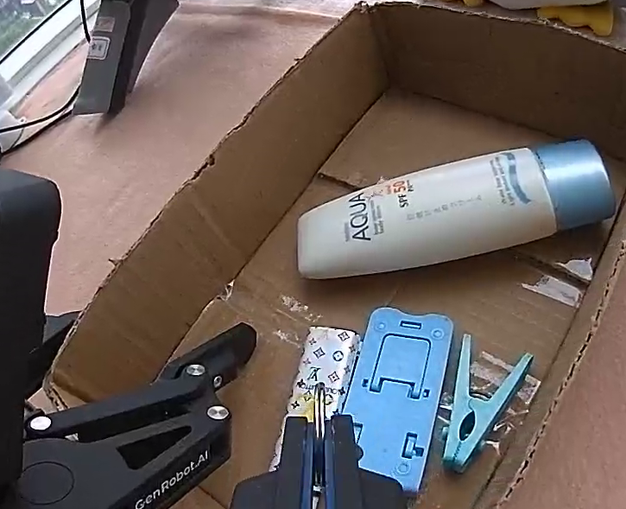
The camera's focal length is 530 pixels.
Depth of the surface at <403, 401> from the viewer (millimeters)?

The surface at <403, 401> is at a depth of 199mm.

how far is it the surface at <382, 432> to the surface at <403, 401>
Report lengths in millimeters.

The surface at <382, 432> and the surface at <403, 401> are 15mm apart.

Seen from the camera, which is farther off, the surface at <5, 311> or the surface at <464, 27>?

Comparing how far the surface at <5, 311> and the surface at <464, 27> are from the camera, the farther is the surface at <464, 27>.

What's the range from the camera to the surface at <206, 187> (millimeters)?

From the lens, the surface at <206, 187> is about 235mm away.

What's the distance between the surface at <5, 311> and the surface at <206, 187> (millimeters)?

The segment joining the surface at <5, 311> and the surface at <206, 187> has a length of 138mm.

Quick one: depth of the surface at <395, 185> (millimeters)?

Measured from the camera, the surface at <395, 185> is 235mm away.

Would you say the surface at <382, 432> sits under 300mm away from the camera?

yes

